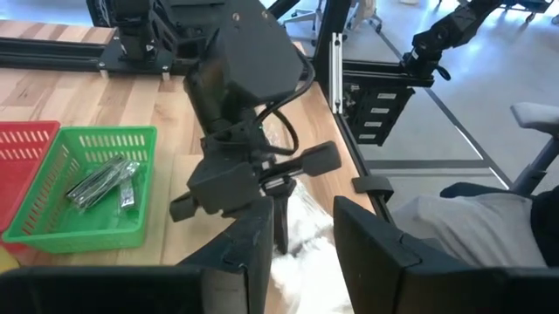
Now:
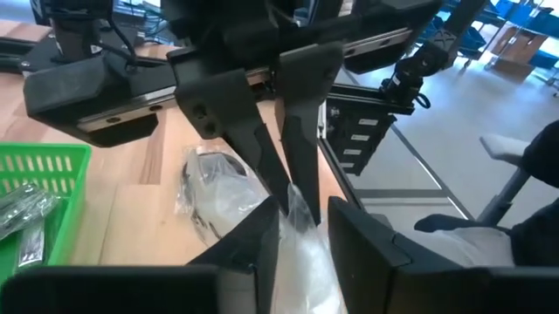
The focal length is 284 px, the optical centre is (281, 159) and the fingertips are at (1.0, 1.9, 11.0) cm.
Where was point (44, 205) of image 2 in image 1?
[130, 168]
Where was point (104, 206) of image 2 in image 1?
[167, 169]
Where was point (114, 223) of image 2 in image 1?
[175, 181]
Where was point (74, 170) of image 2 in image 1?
[146, 144]
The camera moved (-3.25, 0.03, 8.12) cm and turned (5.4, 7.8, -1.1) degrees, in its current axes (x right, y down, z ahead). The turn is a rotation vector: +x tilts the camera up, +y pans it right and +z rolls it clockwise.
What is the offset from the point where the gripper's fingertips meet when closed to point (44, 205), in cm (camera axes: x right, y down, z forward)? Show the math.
Match in image 1: (130, 168)
Lens distortion: small
Corrected for the turn = (130, 168) rotated by (-5.4, -7.8, 1.1) degrees = (74, 193)
Parallax in x = 74 − 44 = 30 px
Pixels from centre = 74 − 281 = -207 px
Depth = (focal length × move right − pixels from centre × move ahead) / parallax = (284 × (-3.25) − (-207) × 8.12) / 30 = (-923 − (-1680.84)) / 30 = 757.84 / 30 = 25.3 cm
Right of the camera ≈ -21.5 cm
Down from the camera ≈ 4.1 cm
From the fingertips = (right, down, depth) − fingertips = (-21.5, 4.1, 25.3) − (1.0, 1.9, 11.0) = (-22.5, 2.2, 14.3) cm
Would the fingertips close on that exact spot? no
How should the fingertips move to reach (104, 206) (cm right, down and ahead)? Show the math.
Match in image 1: (167, 169)
Lens distortion: small
Corrected for the turn = (167, 169) rotated by (-5.4, -7.8, 1.1) degrees = (118, 195)
Parallax in x = 118 − 104 = 14 px
Pixels from centre = 118 − 281 = -163 px
Depth = (focal length × move right − pixels from centre × move ahead) / parallax = (284 × (-3.25) − (-163) × 8.12) / 14 = (-923 − (-1323.56)) / 14 = 400.56 / 14 = 28.6 cm
Right of the camera ≈ -18.0 cm
Down from the camera ≈ 4.7 cm
From the fingertips = (right, down, depth) − fingertips = (-18.0, 4.7, 28.6) − (1.0, 1.9, 11.0) = (-19.0, 2.8, 17.6) cm
Would the fingertips close on that exact spot? no
